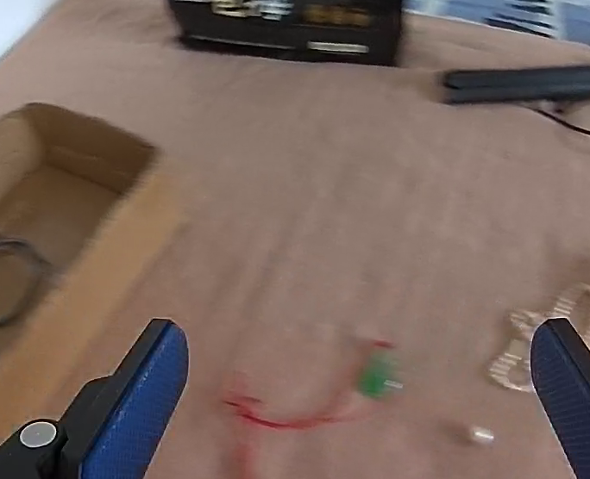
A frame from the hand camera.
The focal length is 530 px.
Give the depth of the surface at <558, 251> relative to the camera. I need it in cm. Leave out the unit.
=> 31.5
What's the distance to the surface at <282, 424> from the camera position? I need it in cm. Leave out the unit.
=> 26.6
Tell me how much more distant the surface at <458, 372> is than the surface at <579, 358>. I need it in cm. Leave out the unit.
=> 18.3
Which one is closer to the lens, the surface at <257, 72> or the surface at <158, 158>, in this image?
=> surface at <158, 158>
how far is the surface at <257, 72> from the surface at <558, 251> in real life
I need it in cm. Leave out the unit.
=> 31.2
